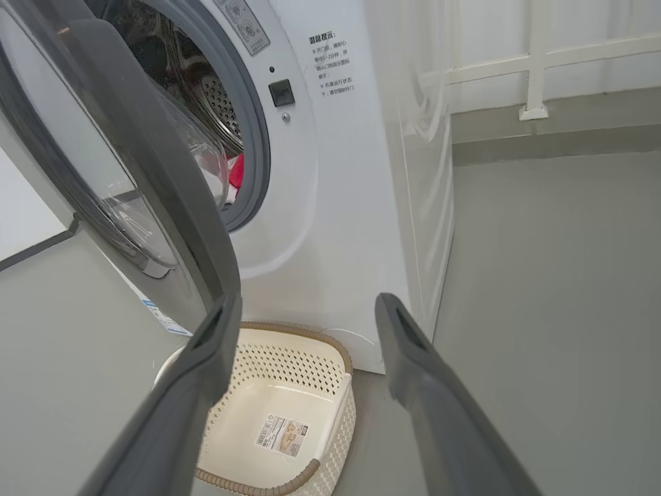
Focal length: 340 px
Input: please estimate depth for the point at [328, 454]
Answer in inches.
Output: 14.6 in
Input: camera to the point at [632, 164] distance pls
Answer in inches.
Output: 33.0 in
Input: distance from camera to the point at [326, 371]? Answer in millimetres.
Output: 527 mm
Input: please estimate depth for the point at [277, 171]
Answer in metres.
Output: 0.376 m
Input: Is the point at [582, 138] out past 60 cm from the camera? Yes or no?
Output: Yes
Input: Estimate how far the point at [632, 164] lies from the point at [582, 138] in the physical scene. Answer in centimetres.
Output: 12.3 cm
